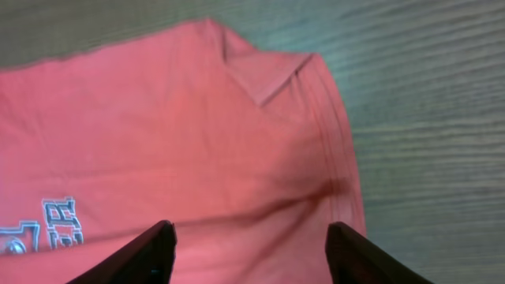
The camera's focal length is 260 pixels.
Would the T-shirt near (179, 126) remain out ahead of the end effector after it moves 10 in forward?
no
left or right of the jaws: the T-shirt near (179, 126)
left
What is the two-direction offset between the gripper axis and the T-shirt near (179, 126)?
left: 3.2 in, down: 1.3 in
